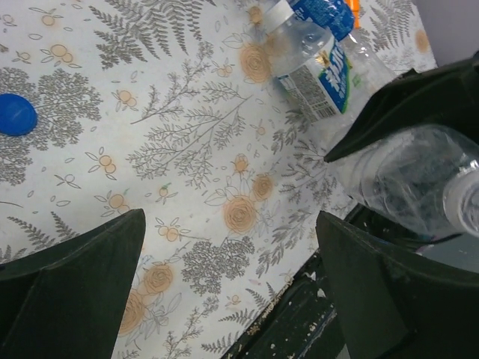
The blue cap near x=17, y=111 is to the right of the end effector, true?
No
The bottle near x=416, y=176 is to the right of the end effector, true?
Yes
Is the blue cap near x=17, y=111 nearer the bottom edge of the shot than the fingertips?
No.
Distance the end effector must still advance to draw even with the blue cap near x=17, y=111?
Still 95 mm.
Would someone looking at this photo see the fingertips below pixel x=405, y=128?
Yes.
